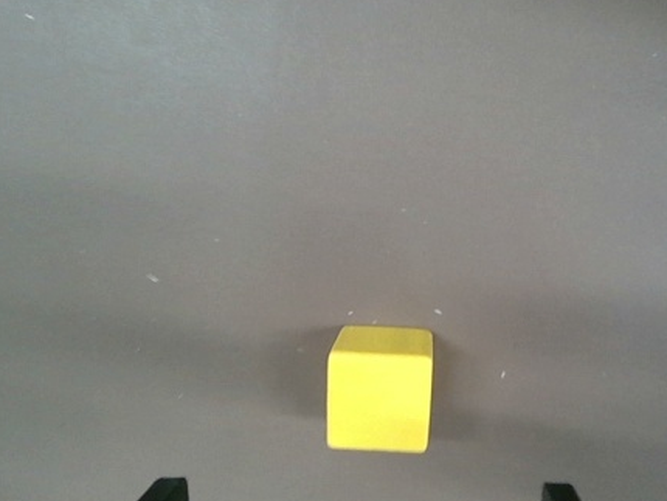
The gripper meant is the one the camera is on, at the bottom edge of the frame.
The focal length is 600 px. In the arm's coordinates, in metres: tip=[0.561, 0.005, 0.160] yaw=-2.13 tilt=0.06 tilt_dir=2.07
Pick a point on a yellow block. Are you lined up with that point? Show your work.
Yellow block: at (380, 368)
Where the gripper would land: (391, 365)
Offset right in the picture ≈ -0.005 m
Offset up in the picture ≈ -0.001 m
Picture right, in the arm's axes = (cos(yaw), sin(yaw)) = (cos(-2.13), sin(-2.13)) = (-0.531, -0.848)
Picture up, in the arm's axes = (-sin(yaw), cos(yaw)) = (0.848, -0.531)
Move = offset right * picture right + offset up * picture up = -0.005 * (-0.531, -0.848) + (-0.001) * (0.848, -0.531) = (0.002, 0.005) m
New position = tip + move = (0.561, 0.005) + (0.002, 0.005) = (0.563, 0.010) m
Distance to move = sqrt(0.002^2 + 0.005^2) = 0.005 m
Lined up (within 0.02 m)? 0.005 < 0.02, so yes
